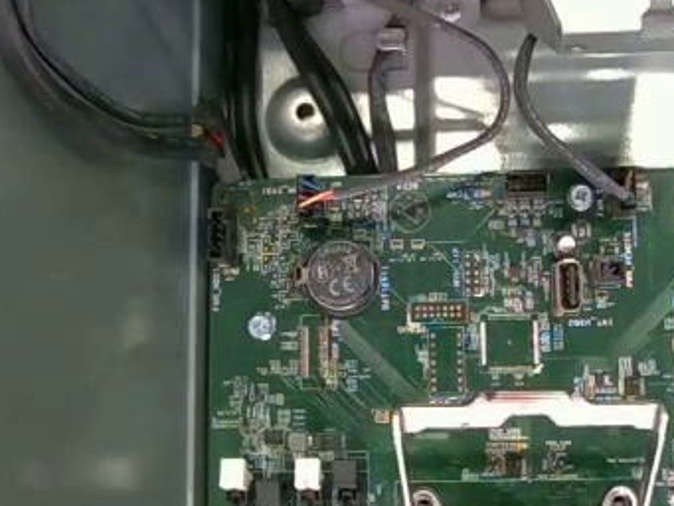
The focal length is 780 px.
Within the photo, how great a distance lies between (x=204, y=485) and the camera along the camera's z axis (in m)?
0.234

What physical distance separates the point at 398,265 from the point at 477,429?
53mm

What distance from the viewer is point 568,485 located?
214mm

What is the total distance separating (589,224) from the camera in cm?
22.1

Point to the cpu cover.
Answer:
(485,416)

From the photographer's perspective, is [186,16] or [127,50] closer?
[127,50]

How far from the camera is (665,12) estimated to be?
144 millimetres

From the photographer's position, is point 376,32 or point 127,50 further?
point 376,32

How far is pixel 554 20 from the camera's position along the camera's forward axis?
0.491 feet

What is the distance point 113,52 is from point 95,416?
0.084m

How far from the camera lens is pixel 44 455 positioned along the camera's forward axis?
15.9cm

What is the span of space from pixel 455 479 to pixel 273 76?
14.0 centimetres

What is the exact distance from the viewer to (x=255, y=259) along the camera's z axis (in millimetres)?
239

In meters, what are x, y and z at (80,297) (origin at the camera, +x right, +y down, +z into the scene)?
(-0.054, 0.009, 0.174)

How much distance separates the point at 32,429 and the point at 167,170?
87mm

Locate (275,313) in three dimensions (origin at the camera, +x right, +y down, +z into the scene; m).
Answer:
(-0.017, 0.018, 0.236)

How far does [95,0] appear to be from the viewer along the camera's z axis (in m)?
0.182
